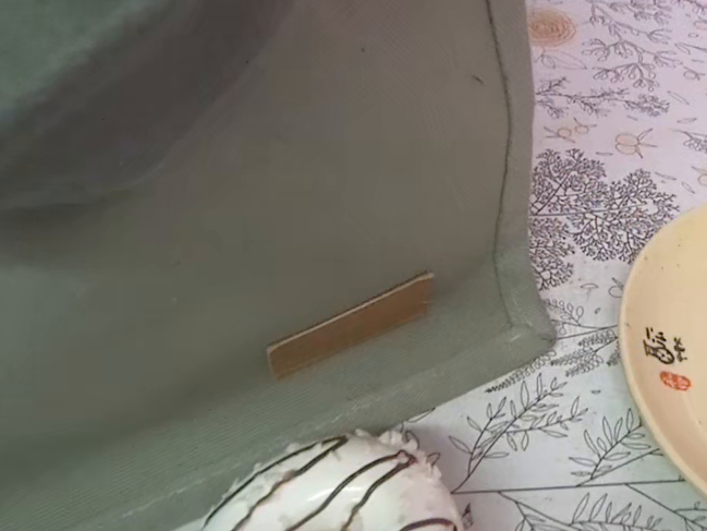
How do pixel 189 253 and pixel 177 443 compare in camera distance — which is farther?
pixel 177 443

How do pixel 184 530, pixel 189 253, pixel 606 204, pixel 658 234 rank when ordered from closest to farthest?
pixel 189 253, pixel 184 530, pixel 658 234, pixel 606 204

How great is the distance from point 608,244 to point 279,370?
0.138 metres

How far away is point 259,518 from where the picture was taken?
204 mm

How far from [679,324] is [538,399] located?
6.0cm

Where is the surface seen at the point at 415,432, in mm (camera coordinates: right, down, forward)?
(22, 50, 246)

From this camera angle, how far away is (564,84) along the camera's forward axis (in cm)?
36.8

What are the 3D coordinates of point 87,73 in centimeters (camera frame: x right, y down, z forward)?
(-3.0, -2.2, 10.6)

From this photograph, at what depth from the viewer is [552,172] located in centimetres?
32.4

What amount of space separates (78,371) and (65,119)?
10.6cm

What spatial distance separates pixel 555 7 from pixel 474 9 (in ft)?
0.921

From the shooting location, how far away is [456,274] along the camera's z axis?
0.236m

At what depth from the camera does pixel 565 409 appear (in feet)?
0.794

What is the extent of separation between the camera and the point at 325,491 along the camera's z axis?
0.207 m

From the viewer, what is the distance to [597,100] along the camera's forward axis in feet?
1.170

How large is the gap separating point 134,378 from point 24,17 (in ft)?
0.378

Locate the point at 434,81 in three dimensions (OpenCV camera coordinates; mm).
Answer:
(20, -41, 179)

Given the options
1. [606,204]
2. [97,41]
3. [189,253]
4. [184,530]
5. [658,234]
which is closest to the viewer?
[97,41]

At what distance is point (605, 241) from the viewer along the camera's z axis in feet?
0.954

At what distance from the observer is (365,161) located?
0.618ft

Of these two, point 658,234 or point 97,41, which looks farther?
point 658,234

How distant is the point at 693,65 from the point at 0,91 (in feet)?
1.139

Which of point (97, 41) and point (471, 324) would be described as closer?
point (97, 41)
